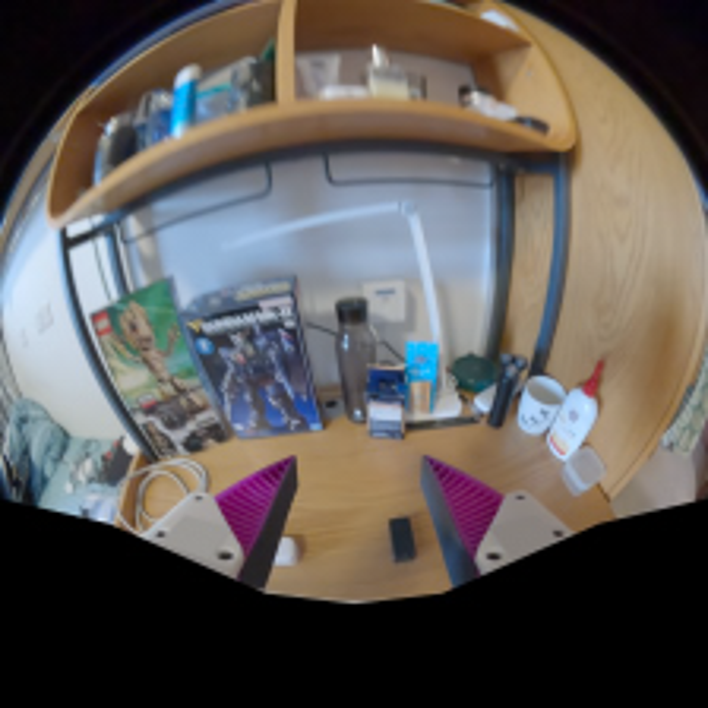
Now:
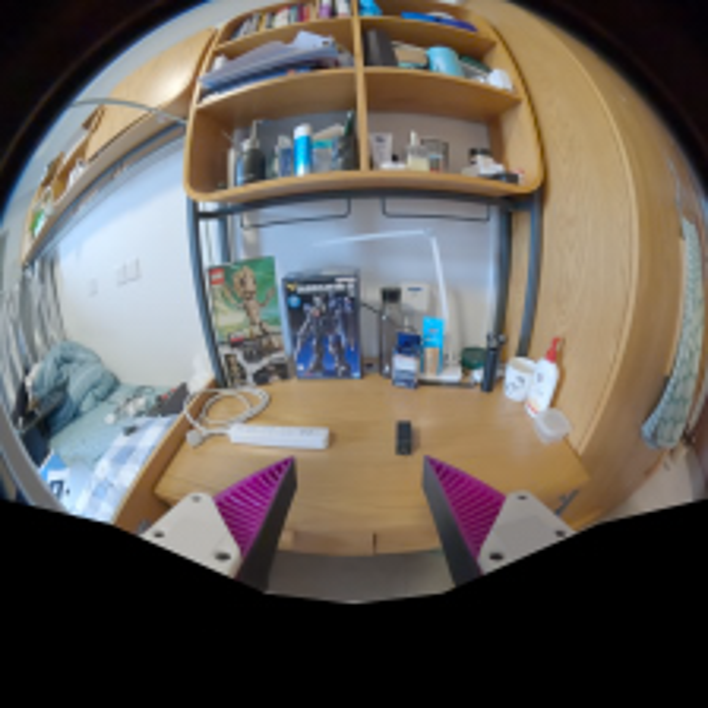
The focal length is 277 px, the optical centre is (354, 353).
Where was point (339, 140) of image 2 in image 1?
[244, 70]
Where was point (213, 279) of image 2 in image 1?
[99, 329]
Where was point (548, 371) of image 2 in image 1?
[584, 407]
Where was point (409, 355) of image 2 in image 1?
[390, 402]
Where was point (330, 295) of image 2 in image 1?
[256, 330]
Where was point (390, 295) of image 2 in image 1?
[351, 314]
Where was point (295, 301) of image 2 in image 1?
[206, 346]
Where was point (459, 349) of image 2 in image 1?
[449, 361]
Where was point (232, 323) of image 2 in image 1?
[136, 385]
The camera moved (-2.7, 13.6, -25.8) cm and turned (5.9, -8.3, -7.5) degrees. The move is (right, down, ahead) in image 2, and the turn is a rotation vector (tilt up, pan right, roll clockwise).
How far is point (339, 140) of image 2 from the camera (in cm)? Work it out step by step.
Same point in image 1: (244, 70)
Lens distortion: too large to triangulate
Depth by eye ≈ 46.2 cm
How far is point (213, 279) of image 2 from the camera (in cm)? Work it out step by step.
Same point in image 1: (99, 329)
Lens distortion: too large to triangulate
Depth by eye ≈ 66.1 cm
